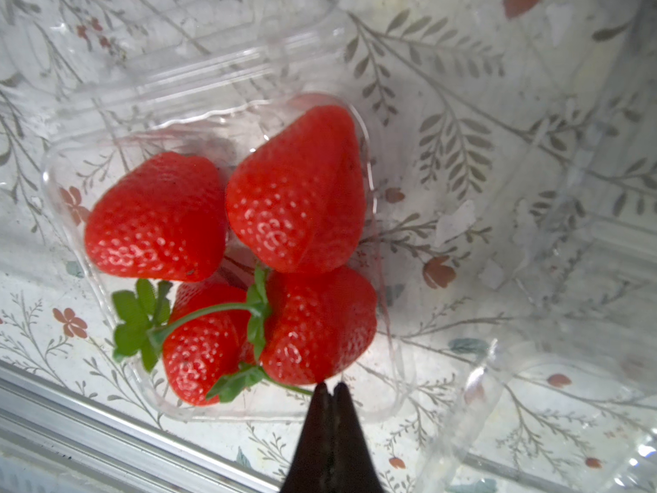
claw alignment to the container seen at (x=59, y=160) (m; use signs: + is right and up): -0.113, 0.061
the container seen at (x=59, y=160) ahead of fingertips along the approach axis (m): 0.054
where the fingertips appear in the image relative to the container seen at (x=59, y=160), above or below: below
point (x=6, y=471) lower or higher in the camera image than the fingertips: lower
